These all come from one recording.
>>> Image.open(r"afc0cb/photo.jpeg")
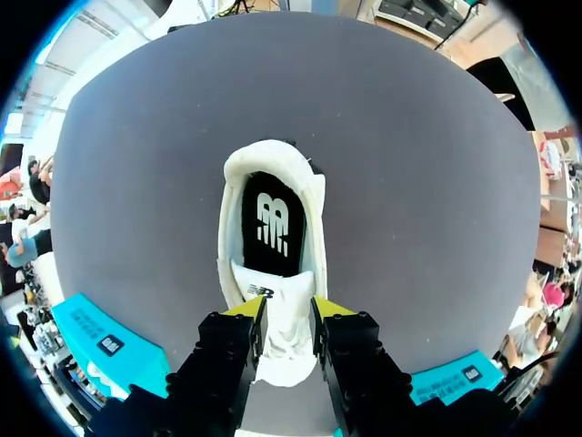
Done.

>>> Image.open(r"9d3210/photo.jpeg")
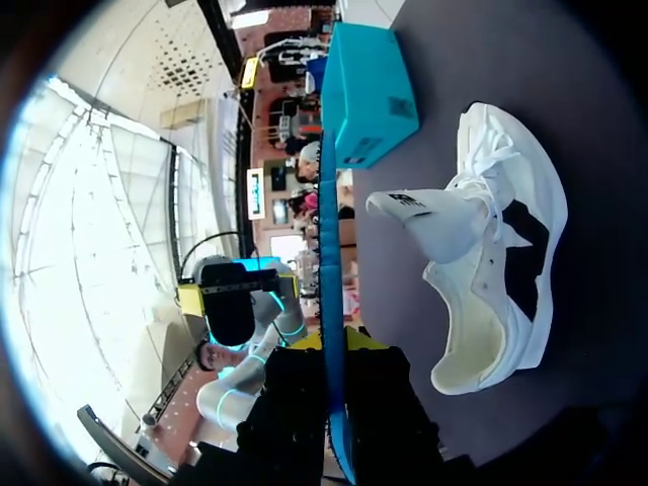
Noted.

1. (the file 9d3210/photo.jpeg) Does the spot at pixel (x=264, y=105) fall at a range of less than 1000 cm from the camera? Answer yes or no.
yes
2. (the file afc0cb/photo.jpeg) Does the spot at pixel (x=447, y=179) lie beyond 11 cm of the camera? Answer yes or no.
yes
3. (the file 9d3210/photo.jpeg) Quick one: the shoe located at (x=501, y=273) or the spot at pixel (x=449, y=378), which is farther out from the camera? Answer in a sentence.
Comparing how far the spot at pixel (x=449, y=378) and the shoe located at (x=501, y=273) are from the camera, the farther is the spot at pixel (x=449, y=378).
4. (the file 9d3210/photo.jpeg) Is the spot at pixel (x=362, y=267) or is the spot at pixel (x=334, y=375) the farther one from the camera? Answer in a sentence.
Out of the spot at pixel (x=362, y=267) and the spot at pixel (x=334, y=375), the one further from the camera is the spot at pixel (x=362, y=267).
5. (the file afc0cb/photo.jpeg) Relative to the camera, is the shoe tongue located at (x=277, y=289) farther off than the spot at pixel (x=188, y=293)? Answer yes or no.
no
